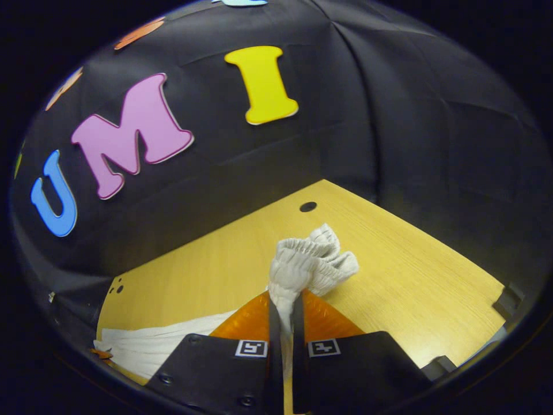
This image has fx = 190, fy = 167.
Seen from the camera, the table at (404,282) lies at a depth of 224mm.
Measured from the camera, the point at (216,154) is 489mm away.
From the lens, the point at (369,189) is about 684mm away.
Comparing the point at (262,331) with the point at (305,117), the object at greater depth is the point at (305,117).
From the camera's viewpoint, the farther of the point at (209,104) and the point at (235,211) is the point at (235,211).
